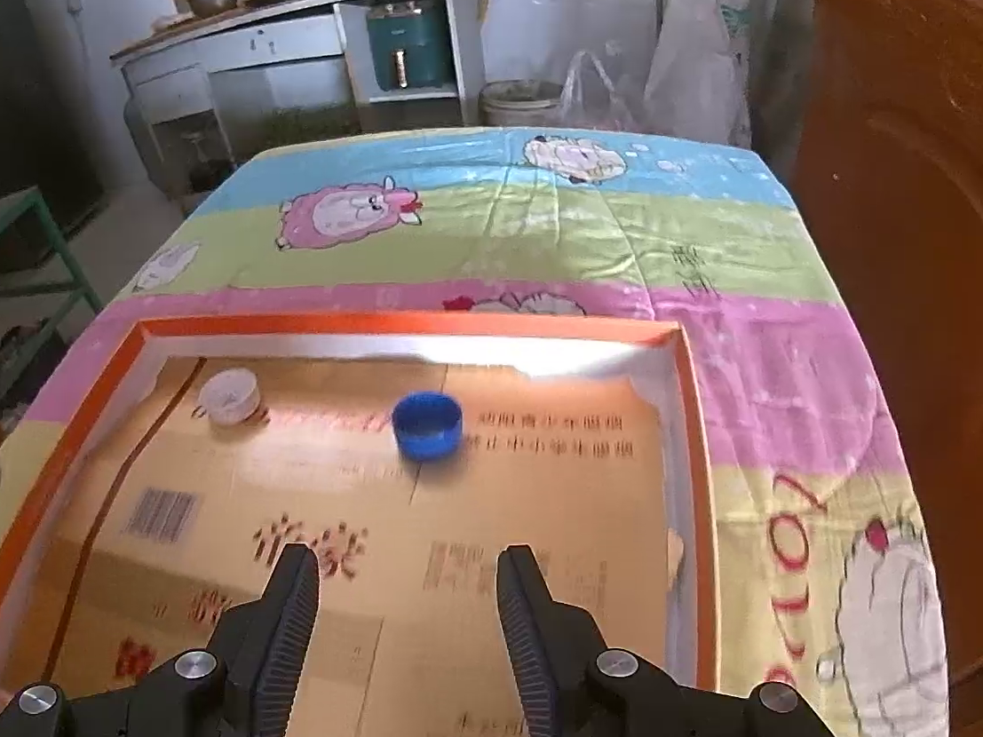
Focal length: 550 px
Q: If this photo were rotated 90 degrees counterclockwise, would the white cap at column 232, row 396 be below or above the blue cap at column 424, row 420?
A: Below.
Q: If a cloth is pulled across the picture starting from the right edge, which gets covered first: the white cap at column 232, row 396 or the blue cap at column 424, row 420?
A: The blue cap.
